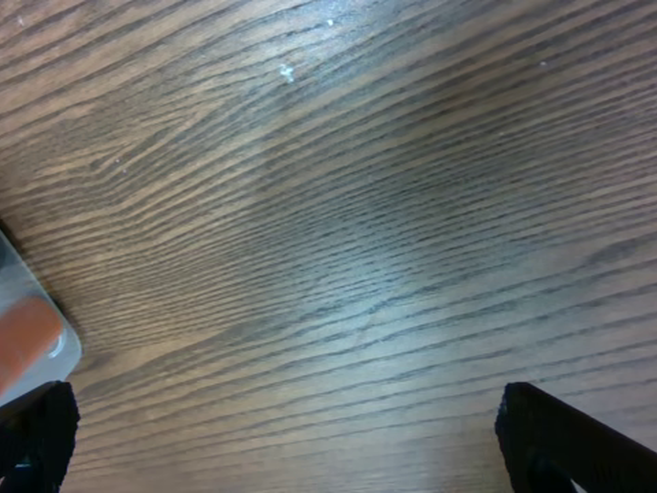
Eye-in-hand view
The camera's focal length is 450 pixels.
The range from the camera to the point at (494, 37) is 14 cm.
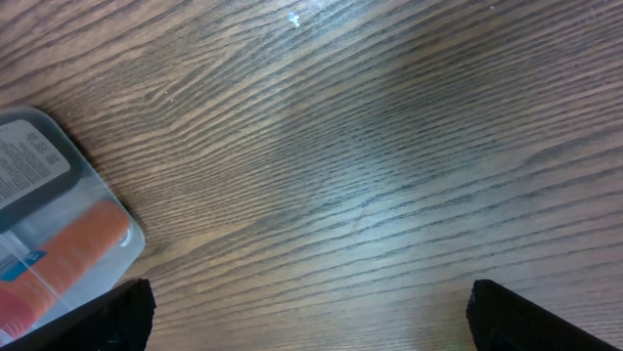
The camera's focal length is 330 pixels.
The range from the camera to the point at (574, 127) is 14 cm.
